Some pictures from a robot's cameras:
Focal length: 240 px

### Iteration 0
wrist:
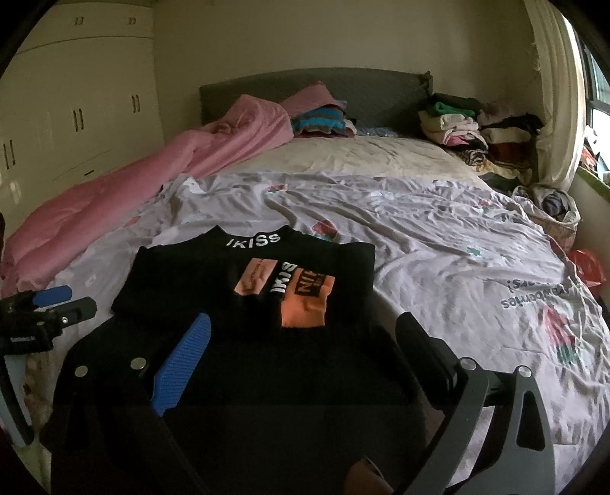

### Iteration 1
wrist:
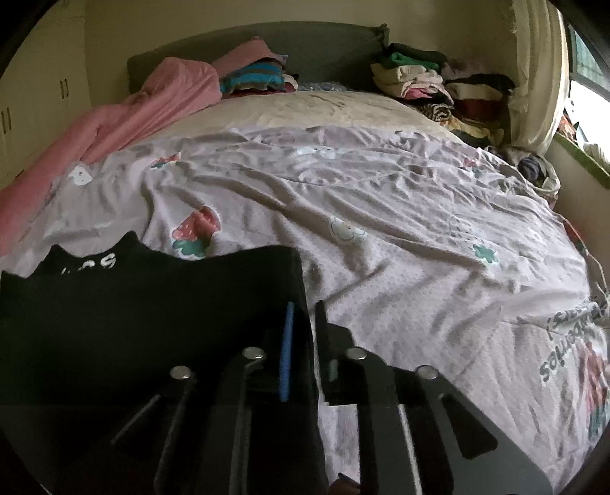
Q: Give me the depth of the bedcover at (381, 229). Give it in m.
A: 0.207
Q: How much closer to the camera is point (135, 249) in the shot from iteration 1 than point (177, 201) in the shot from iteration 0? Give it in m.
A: 0.409
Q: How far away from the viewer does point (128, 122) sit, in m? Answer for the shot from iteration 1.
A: 0.570
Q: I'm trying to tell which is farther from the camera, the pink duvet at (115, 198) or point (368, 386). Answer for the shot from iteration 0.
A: pink duvet at (115, 198)
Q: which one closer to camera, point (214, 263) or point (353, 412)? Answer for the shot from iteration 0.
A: point (353, 412)
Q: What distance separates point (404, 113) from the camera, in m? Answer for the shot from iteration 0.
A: 1.589
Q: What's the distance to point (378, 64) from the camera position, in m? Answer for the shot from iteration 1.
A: 1.219
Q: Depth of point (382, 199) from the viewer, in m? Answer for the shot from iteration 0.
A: 0.533
